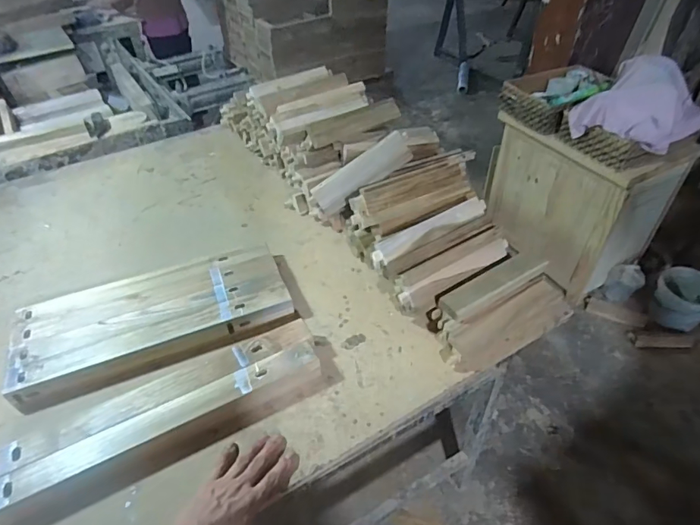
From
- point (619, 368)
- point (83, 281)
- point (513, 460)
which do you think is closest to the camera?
point (83, 281)

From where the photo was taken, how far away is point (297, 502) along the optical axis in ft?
3.513

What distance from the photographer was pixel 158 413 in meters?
0.640

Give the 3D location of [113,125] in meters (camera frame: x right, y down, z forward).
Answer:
(-0.691, -0.400, 1.318)

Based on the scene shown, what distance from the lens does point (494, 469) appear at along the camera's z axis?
4.649ft

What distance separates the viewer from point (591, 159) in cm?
156.7

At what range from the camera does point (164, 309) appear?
77.9cm

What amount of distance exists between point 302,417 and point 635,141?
4.482 feet

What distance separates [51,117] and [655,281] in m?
2.326

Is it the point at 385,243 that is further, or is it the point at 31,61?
the point at 31,61

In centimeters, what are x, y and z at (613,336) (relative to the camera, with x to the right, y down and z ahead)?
(102.0, 28.6, 174.3)

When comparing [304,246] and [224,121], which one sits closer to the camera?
[304,246]

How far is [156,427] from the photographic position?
626 millimetres

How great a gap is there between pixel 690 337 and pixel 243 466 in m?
1.775

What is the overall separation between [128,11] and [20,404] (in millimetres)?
2390

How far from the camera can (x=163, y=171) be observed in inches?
45.88

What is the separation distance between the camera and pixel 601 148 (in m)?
1.502

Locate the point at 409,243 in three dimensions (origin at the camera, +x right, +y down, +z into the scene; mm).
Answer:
(98, -31, 749)

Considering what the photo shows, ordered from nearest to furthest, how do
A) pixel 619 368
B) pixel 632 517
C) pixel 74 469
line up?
pixel 74 469, pixel 632 517, pixel 619 368

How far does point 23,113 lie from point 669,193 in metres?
2.309

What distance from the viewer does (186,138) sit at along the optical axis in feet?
4.246

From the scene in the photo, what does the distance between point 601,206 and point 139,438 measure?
1621mm

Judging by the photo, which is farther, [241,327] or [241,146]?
[241,146]
